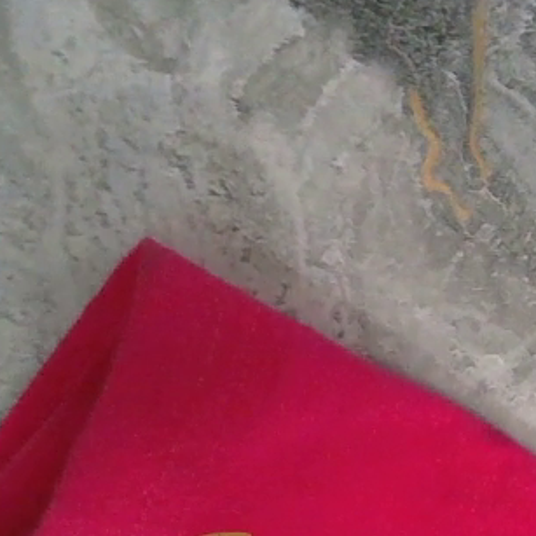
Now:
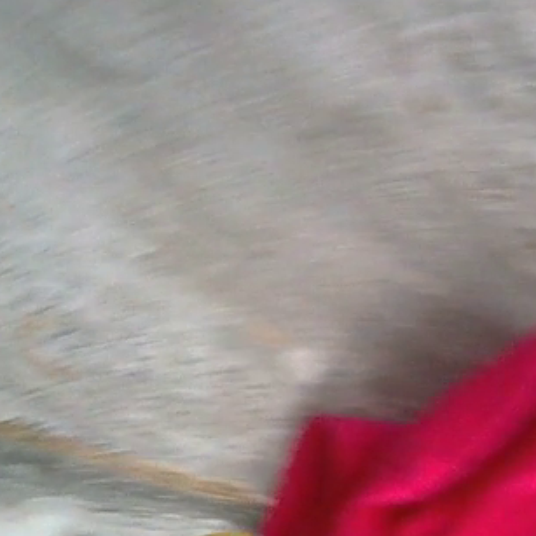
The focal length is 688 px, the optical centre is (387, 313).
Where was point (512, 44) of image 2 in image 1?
out of view
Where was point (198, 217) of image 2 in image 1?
out of view
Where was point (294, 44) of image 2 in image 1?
out of view
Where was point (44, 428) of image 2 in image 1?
out of view
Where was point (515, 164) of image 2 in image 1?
out of view
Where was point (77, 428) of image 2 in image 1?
out of view
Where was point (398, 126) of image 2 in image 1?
out of view
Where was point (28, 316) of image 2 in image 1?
out of view
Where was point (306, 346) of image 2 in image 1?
out of view
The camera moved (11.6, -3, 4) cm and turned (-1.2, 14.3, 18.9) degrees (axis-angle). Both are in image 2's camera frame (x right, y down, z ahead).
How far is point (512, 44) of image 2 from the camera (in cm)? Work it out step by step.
Match in image 1: out of view, so can't triangulate
Depth by eye ≈ 21.5 cm
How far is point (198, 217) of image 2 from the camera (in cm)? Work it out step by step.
Match in image 1: out of view, so can't triangulate
Depth by eye ≈ 16.4 cm
